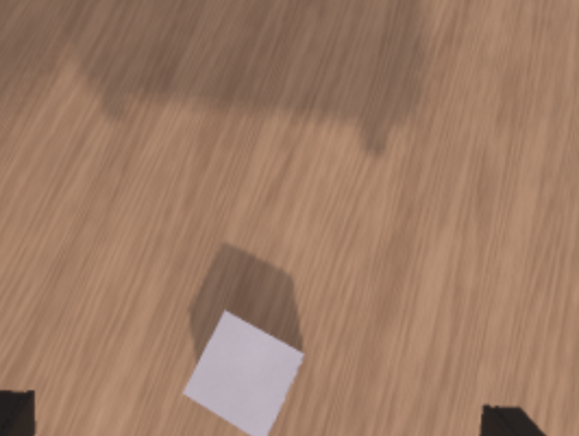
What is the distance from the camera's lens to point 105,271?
27.4cm

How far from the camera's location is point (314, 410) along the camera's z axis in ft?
0.838

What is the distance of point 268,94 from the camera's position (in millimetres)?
297

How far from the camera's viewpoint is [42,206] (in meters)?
0.284

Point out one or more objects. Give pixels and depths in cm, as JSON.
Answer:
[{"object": "block", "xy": [244, 376], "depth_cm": 22.4}]

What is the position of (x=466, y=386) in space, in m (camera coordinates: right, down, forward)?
(0.076, 0.072, 0.257)

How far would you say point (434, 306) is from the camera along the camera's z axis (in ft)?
0.873

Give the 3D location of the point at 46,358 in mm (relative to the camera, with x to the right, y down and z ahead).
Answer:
(-123, 70, 263)

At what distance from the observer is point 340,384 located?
0.258m

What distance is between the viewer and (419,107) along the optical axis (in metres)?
0.292

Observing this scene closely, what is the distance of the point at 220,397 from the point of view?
22.2 centimetres
